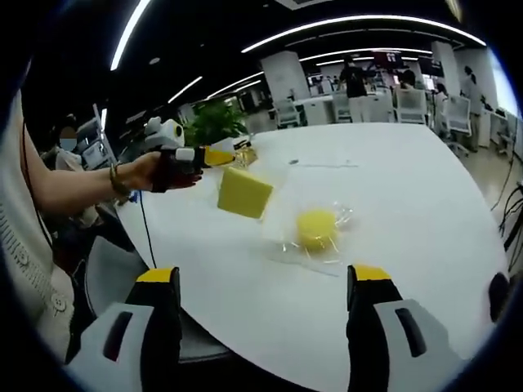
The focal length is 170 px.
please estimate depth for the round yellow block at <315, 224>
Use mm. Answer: 307mm
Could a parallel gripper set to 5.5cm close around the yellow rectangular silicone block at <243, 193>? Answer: No
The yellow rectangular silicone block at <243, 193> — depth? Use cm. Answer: 28.6cm
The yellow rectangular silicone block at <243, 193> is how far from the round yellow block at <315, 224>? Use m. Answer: 0.142m
